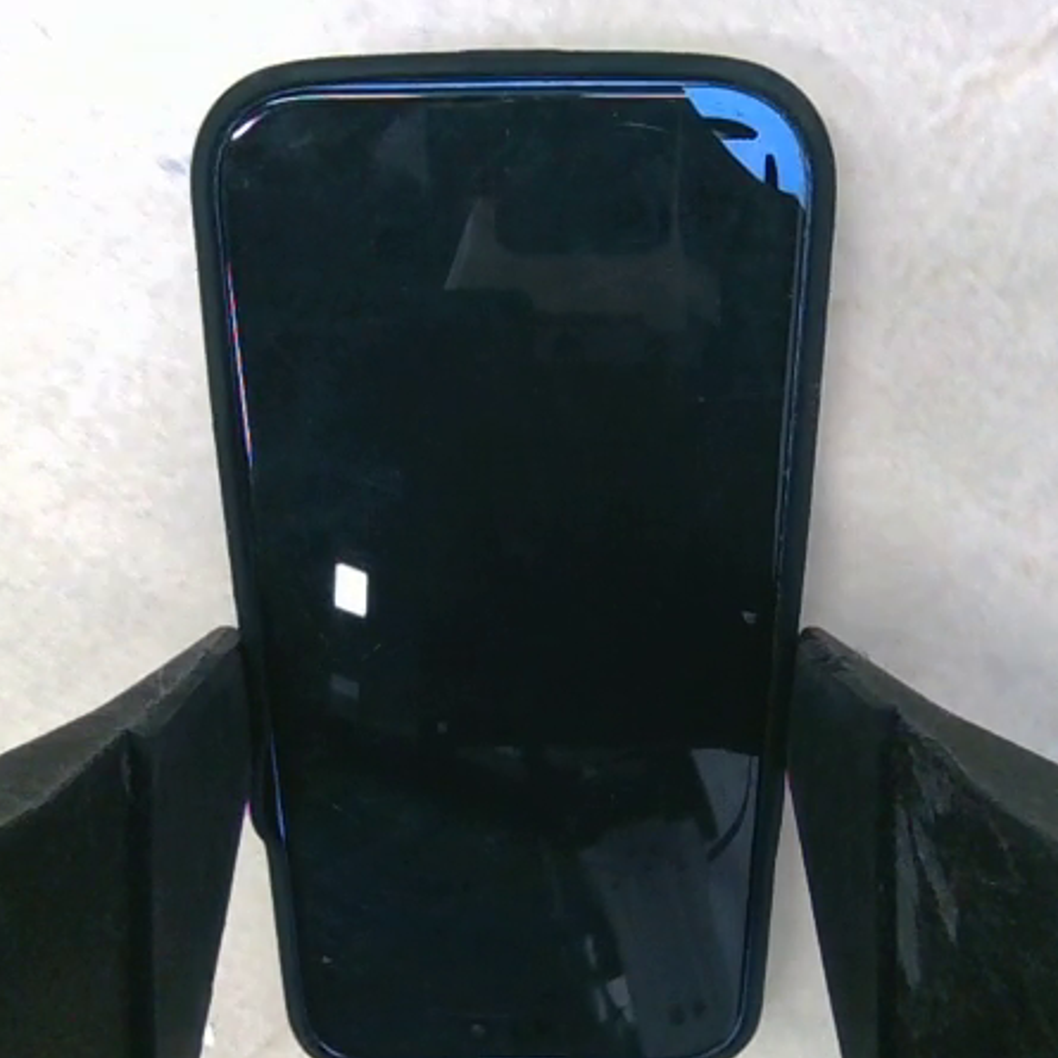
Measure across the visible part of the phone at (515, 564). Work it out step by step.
Real size ≈ 7.8 cm
Edges: (234, 564), (802, 564)
Size in pixels = 802 - 234 = 568 px
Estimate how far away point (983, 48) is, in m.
0.122
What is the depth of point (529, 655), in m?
0.144
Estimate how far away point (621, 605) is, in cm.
14.1
